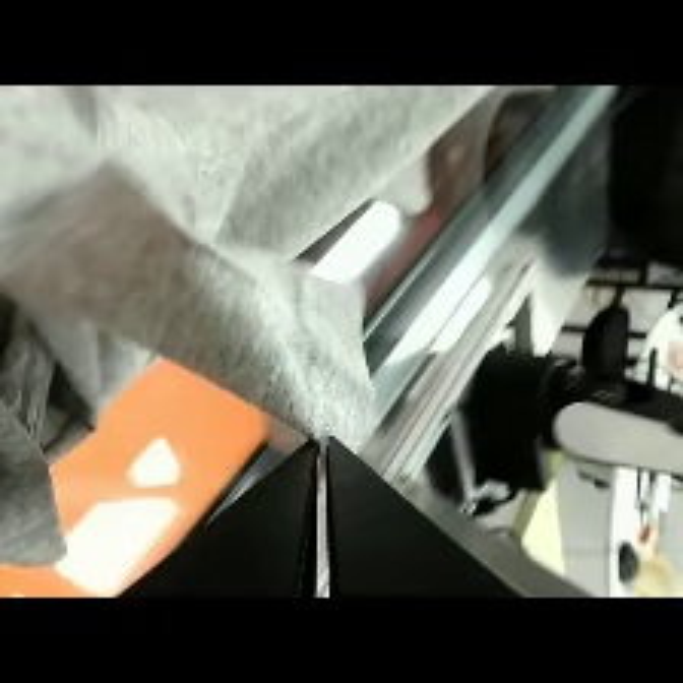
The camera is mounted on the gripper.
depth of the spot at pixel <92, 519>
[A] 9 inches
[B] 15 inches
[B]
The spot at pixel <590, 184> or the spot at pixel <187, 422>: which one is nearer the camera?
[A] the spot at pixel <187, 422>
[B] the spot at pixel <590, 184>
[A]
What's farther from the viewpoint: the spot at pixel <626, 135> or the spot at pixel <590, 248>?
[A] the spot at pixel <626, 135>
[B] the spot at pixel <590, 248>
[A]
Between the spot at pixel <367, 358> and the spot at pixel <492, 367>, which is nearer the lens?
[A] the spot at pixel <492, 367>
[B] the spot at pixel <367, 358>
[B]
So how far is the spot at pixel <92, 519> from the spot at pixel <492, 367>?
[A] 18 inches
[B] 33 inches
[A]
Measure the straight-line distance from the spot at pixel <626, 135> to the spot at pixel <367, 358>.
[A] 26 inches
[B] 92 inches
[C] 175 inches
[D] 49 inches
[D]
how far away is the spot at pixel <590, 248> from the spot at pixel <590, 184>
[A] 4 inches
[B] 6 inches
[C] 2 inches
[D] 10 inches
[A]
